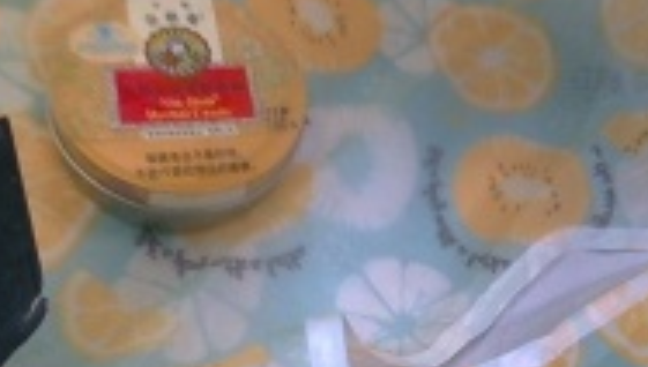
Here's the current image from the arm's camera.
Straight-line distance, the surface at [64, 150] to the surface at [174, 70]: 3.8 cm.
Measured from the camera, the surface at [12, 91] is 22.3 cm away.
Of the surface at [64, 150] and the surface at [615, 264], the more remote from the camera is the surface at [615, 264].
